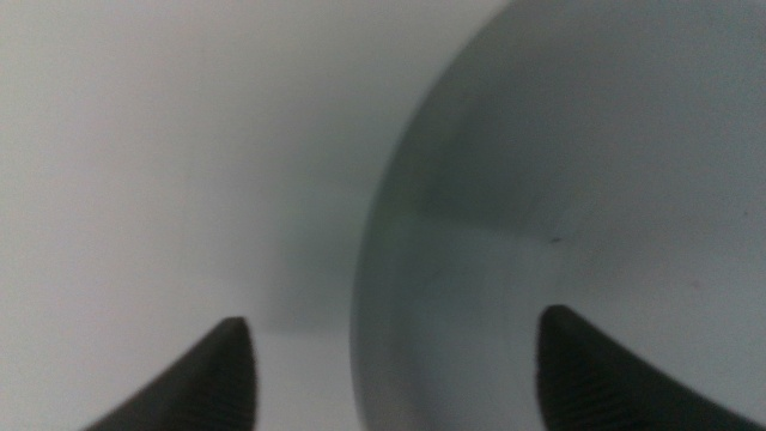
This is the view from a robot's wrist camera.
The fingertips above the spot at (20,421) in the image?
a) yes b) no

a

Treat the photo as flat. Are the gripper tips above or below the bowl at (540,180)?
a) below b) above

a

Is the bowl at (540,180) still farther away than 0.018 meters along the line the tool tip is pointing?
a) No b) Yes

b

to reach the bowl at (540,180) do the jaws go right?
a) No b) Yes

b

